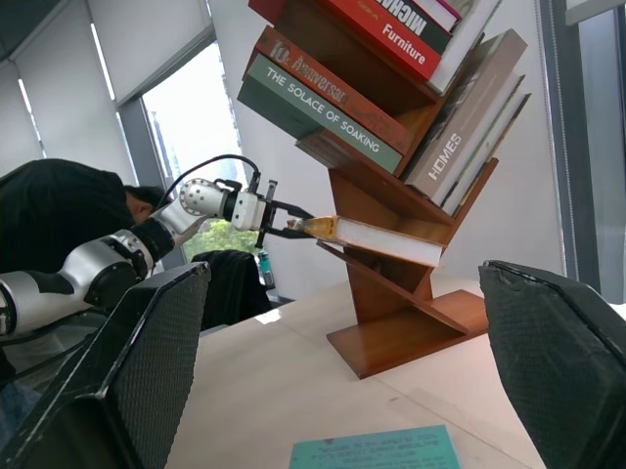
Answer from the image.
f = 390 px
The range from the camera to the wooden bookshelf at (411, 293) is 52.6 cm.
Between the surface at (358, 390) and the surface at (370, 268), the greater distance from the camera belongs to the surface at (370, 268).
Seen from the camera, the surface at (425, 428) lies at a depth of 34.2 cm.
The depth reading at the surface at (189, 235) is 56.5 cm.
